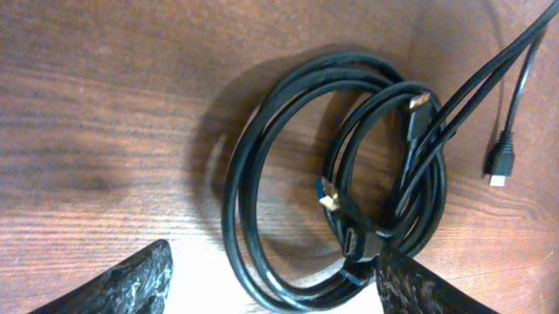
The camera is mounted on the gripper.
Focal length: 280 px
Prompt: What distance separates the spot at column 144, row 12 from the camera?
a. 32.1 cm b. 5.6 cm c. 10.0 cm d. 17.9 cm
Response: c

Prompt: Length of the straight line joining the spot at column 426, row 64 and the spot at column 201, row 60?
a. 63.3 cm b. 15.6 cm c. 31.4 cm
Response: b

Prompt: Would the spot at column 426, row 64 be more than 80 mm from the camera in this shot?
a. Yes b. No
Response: a

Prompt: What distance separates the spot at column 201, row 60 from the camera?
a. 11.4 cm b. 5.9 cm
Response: a

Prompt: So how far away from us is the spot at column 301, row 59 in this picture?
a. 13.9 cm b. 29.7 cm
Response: a

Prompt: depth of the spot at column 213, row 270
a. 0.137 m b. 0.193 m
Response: a

